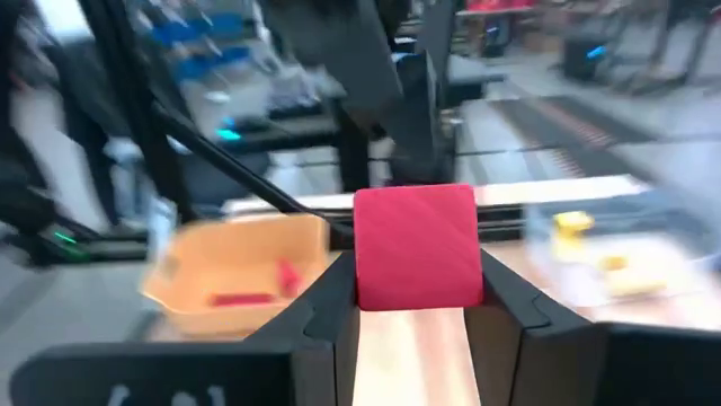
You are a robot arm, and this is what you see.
Q: For a 1.4 centimeters opening, is the cube located at (x=417, y=245) narrow enough? Answer yes or no.
A: No
Q: Depth estimate for the cube located at (x=417, y=245), please.
A: 8.7 centimeters
